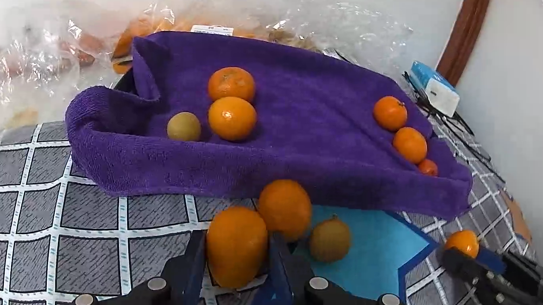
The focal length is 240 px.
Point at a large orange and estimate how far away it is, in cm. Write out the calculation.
Pixel: (237, 233)
Endpoints: (236, 206), (236, 288)
Span in pixels = 288 - 206 = 82 px
Physical span ~ 4.0 cm
Depth = focal length * physical span / span in pixels = 240 * 4.0 / 82 = 11.7 cm
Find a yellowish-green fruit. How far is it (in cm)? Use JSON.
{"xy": [330, 242], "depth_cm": 12.2}
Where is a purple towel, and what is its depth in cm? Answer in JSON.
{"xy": [316, 133], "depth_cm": 20.8}
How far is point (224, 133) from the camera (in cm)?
16.9
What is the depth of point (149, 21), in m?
0.279
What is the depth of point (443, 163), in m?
0.190
